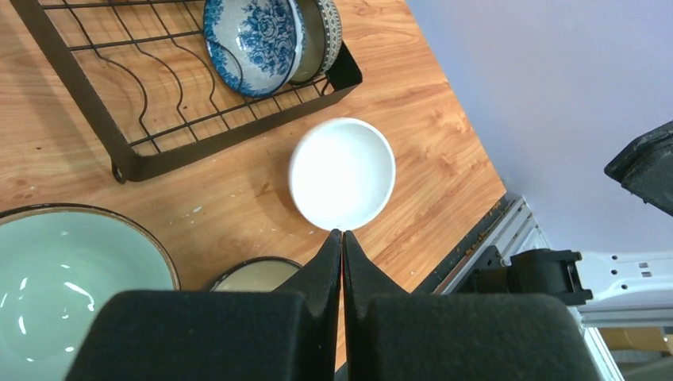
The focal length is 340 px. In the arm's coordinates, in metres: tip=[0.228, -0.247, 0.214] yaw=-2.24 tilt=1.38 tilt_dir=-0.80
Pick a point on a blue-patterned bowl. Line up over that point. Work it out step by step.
Blue-patterned bowl: pixel (253, 28)
Where the gripper would land: (205, 298)
Gap right in the image ~ -0.021 m (as if seen from straight overhead; perspective puts the point's pixel right of the landing spot)
Gap up in the image ~ 0.272 m
Image right, in the arm's axes = (cos(yaw), sin(yaw)) = (cos(-2.24), sin(-2.24)) = (-0.620, -0.784)
Image up, in the arm's axes = (-sin(yaw), cos(yaw)) = (0.784, -0.620)
Move = gap right * image right + gap up * image up = -0.021 * (-0.620, -0.784) + 0.272 * (0.784, -0.620) = (0.226, -0.152) m
Target = tip + move = (0.228, -0.247) + (0.226, -0.152) = (0.454, -0.399) m
Length of the move = sqrt(0.226**2 + (-0.152)**2) = 0.272 m
Lined up to begin with (within 0.02 m)? 0.272 >= 0.02, so no
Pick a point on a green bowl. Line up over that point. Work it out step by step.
Green bowl: pixel (80, 255)
Where the gripper would land: (205, 298)
Gap right in the image ~ -0.095 m
Gap up in the image ~ 0.008 m
Image right, in the arm's axes = (cos(yaw), sin(yaw)) = (cos(-2.24), sin(-2.24)) = (-0.620, -0.784)
Image up, in the arm's axes = (-sin(yaw), cos(yaw)) = (0.784, -0.620)
Move = gap right * image right + gap up * image up = -0.095 * (-0.620, -0.784) + 0.008 * (0.784, -0.620) = (0.065, 0.070) m
Target = tip + move = (0.228, -0.247) + (0.065, 0.070) = (0.293, -0.177) m
Length of the move = sqrt(0.065**2 + 0.070**2) = 0.096 m
Lined up to begin with (within 0.02 m)? 0.096 >= 0.02, so no
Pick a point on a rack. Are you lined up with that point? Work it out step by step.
Rack: pixel (164, 113)
Where the gripper would land: (205, 298)
Gap right in the image ~ -0.074 m
Gap up in the image ~ 0.162 m
Image right, in the arm's axes = (cos(yaw), sin(yaw)) = (cos(-2.24), sin(-2.24)) = (-0.620, -0.784)
Image up, in the arm's axes = (-sin(yaw), cos(yaw)) = (0.784, -0.620)
Move = gap right * image right + gap up * image up = -0.074 * (-0.620, -0.784) + 0.162 * (0.784, -0.620) = (0.173, -0.042) m
Target = tip + move = (0.228, -0.247) + (0.173, -0.042) = (0.401, -0.289) m
Length of the move = sqrt(0.173**2 + (-0.042)**2) = 0.178 m
Lined up (within 0.02 m)? 0.178 >= 0.02, so no
